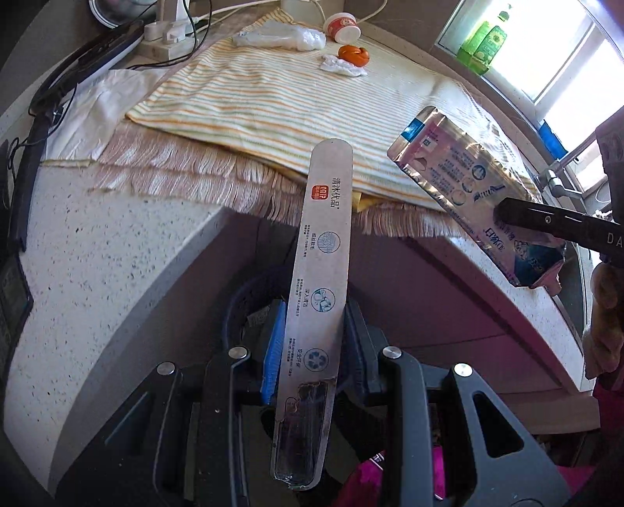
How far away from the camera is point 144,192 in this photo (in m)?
0.146

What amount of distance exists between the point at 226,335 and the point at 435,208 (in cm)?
33.6

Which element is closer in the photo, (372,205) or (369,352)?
(369,352)

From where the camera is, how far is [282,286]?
0.505 m

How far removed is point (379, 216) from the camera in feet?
0.695

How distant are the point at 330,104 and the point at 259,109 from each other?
0.261 ft

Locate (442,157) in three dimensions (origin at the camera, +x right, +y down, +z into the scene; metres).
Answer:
(0.090, -0.062, 0.142)

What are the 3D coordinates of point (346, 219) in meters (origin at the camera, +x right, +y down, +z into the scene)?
(0.018, -0.015, 0.131)

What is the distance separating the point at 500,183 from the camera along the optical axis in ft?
0.411

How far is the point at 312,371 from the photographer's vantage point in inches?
3.99

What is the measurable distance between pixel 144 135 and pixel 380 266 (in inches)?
13.38

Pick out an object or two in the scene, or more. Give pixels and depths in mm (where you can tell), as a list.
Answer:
- dark blue mesh basket (250, 296)
- long flat wrapper (320, 273): 122 mm

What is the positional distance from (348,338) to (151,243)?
13.7 centimetres

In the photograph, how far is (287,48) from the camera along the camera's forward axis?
11.04 inches

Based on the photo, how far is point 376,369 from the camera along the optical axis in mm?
72

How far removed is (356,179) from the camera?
19.4 cm

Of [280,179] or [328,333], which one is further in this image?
[280,179]

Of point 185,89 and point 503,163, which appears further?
point 503,163
